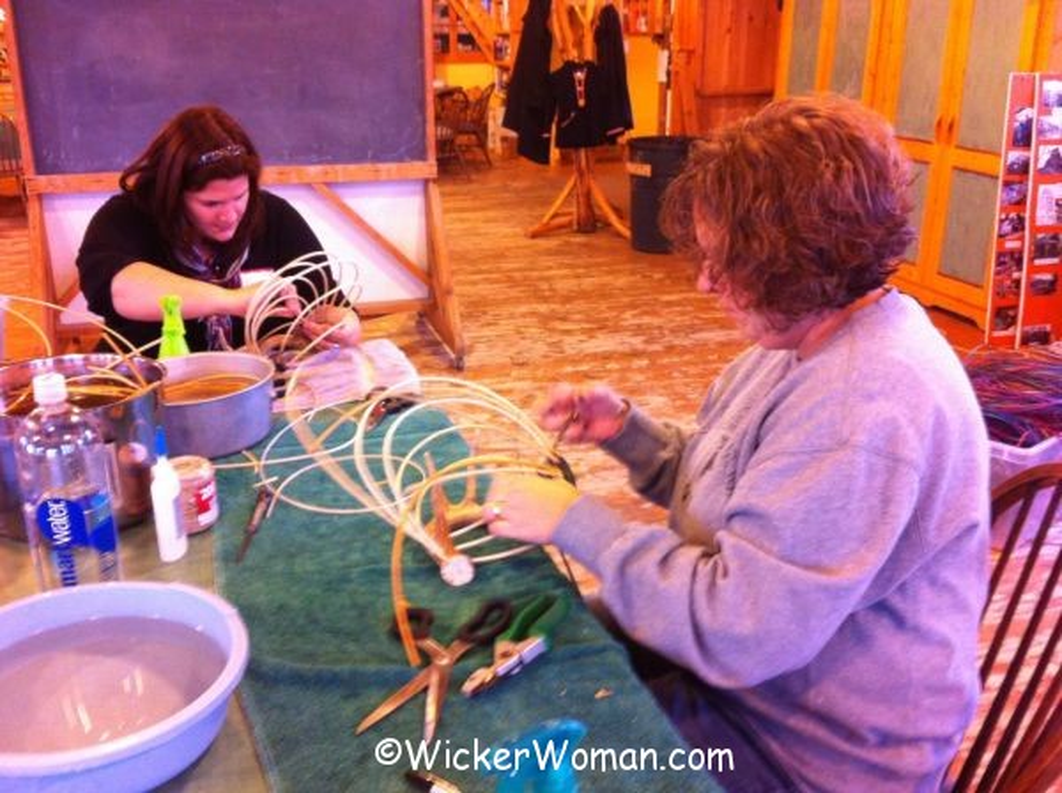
Depth reading at the hand tool seen at <441, 661>? A rough figure will do. -> 144 centimeters from the camera.
Depth reading at the green-handled pliers seen at <521, 641>? A rough figure will do. -> 147 centimeters from the camera.
Depth reading at the spot at pixel <956, 662>? A rough figure will do. -> 150 centimeters from the camera.
Depth reading at the plastic water bottle seen at <66, 491>? A rough figure will do. -> 153 centimeters from the camera.
Depth reading at the spot at pixel <905, 558>? A rough figure will do. -> 145 centimeters from the camera.
